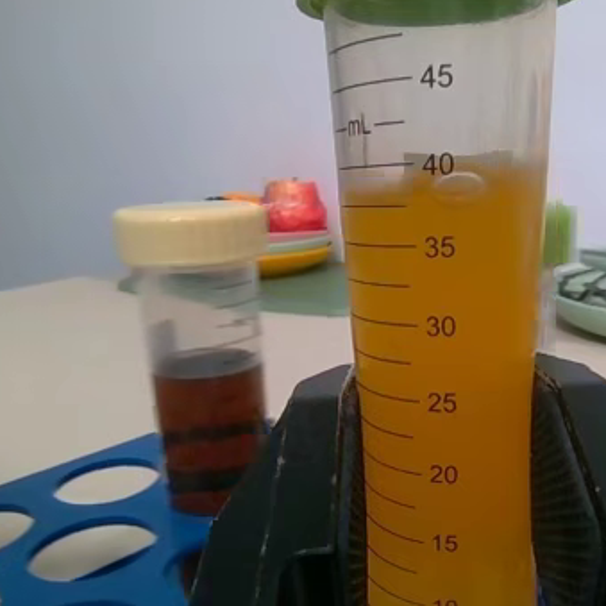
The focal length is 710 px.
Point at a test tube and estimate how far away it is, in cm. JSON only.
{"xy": [192, 252], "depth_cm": 15.5}
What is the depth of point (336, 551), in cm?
6.3
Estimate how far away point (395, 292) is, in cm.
8.3
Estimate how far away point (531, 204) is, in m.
0.082
